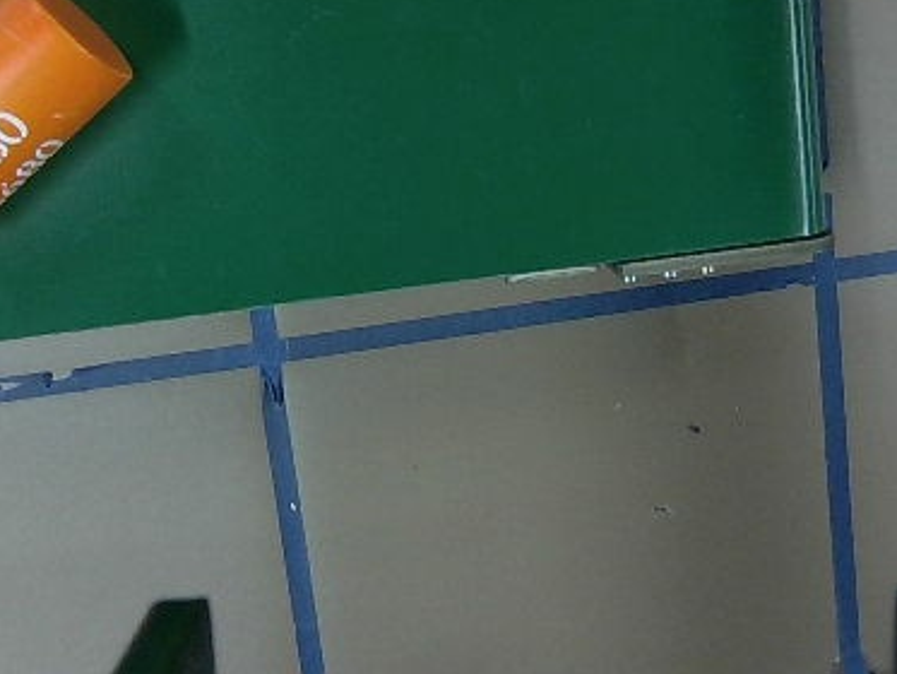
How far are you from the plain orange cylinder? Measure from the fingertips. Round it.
Distance is 0.25 meters.

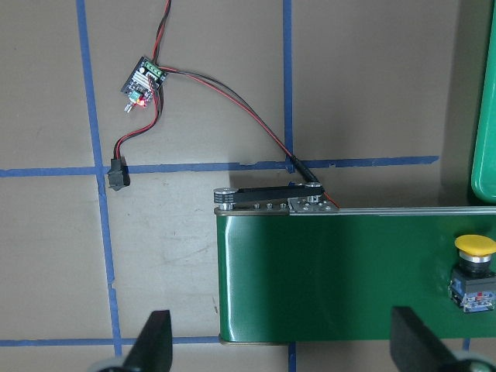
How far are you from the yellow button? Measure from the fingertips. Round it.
Distance is 0.31 meters.

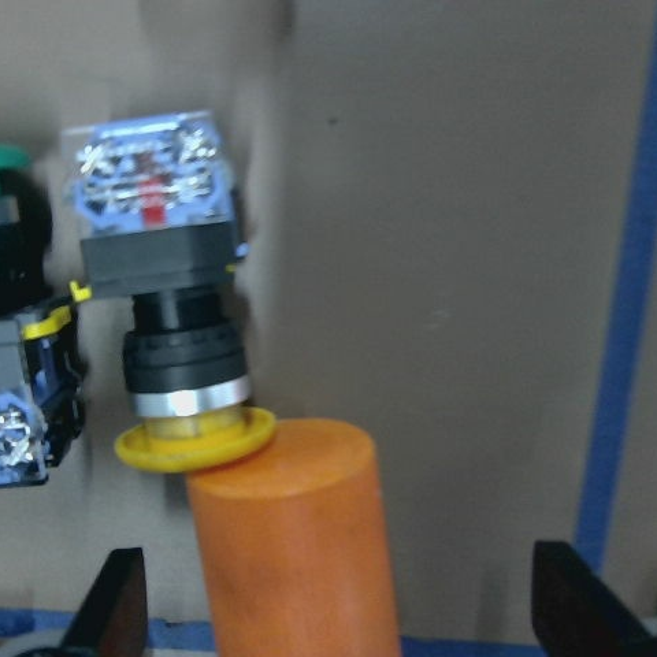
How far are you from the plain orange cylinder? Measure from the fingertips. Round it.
Distance is 0.03 meters.

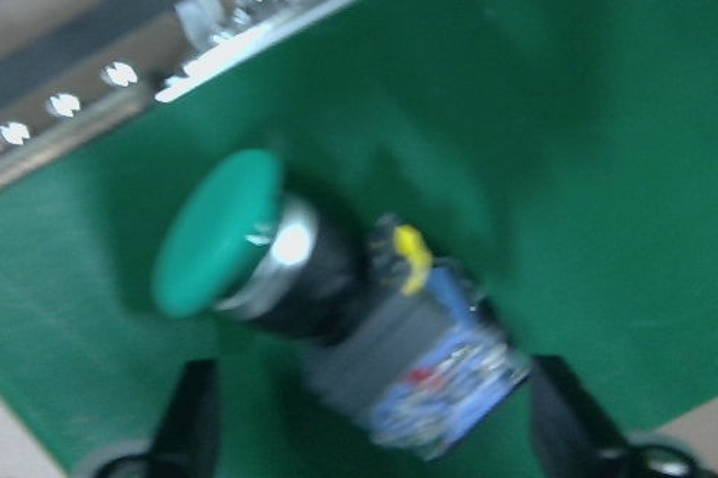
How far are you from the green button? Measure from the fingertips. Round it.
Distance is 0.05 meters.

